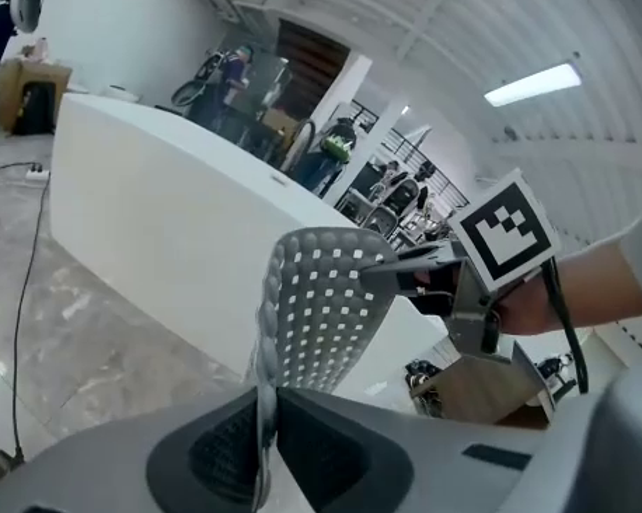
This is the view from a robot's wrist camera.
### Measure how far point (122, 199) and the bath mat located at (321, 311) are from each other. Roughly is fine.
~613 mm

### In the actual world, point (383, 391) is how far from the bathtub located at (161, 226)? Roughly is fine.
~1451 mm

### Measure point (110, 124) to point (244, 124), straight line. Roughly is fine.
~2824 mm

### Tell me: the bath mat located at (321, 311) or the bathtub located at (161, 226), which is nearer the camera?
The bath mat

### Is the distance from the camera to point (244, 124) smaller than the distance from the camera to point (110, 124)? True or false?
False

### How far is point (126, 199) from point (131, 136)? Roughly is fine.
~170 mm

